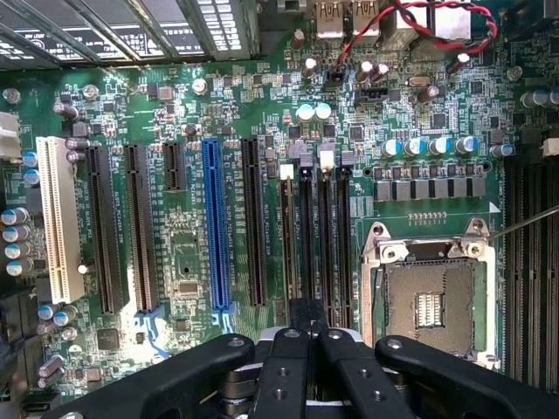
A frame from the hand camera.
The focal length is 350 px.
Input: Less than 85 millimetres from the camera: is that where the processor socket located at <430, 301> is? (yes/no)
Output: no
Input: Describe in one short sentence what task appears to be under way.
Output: A gripper is working over a computer motherboard, apparently to assemble or service it.
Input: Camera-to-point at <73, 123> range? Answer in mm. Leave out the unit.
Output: 185
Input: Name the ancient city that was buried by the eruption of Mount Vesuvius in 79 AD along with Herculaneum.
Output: The city was Pompeii.
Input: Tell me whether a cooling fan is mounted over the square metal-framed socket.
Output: No, it is uncovered.
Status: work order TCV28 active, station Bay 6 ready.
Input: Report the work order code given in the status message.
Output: TCV28
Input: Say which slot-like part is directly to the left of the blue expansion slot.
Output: A short black slot.
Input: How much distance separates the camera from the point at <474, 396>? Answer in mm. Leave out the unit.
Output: 81
